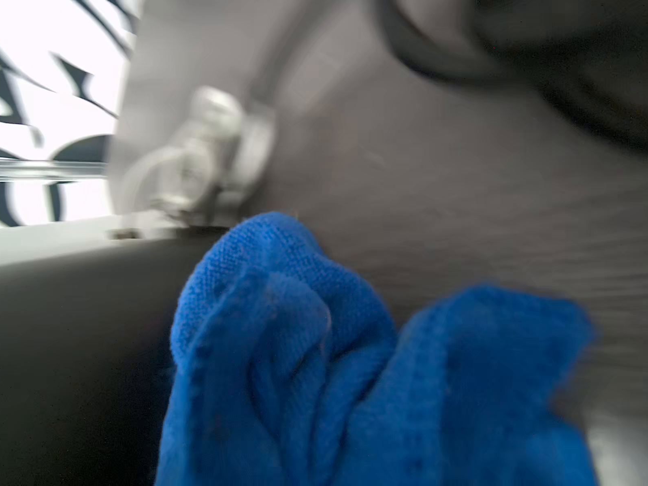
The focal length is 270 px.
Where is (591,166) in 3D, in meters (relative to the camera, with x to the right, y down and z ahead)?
(0.062, -0.017, 0.073)

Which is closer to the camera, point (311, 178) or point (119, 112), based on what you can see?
point (311, 178)

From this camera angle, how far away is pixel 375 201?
4.43 inches

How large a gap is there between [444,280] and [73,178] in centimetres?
81.9

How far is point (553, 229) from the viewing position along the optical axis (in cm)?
7.9

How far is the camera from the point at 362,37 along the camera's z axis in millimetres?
106

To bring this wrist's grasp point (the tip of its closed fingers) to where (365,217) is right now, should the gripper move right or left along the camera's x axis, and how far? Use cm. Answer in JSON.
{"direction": "right", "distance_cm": 2.8}

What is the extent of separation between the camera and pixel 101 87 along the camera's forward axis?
40.8cm

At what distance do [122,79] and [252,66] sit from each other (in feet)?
1.163

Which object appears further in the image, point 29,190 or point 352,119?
point 29,190

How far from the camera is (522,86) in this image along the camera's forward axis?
78mm

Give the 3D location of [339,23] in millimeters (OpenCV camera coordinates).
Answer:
(5, -82, 111)

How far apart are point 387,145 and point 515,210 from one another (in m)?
0.045

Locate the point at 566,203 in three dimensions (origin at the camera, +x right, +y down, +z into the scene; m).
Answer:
(0.060, -0.009, 0.076)

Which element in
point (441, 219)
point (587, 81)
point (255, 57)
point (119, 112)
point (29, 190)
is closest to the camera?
point (587, 81)

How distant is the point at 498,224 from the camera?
0.284 ft

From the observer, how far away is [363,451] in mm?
59

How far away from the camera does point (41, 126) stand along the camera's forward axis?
44.1 centimetres

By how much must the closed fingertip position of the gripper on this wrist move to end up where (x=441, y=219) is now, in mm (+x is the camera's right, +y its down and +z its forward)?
(50, -59, 3)

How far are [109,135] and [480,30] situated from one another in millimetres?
685

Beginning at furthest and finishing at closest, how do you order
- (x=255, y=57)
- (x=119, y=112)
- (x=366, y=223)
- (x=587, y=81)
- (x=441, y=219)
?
(x=119, y=112) > (x=255, y=57) > (x=366, y=223) > (x=441, y=219) > (x=587, y=81)

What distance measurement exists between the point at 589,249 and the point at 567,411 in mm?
42

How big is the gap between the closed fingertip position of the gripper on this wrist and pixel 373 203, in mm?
75

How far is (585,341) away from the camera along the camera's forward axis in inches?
2.94

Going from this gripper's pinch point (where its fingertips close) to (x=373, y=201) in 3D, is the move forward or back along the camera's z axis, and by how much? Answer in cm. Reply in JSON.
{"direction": "forward", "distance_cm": 1.9}

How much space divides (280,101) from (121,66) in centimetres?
42.0

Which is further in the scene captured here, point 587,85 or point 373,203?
point 373,203
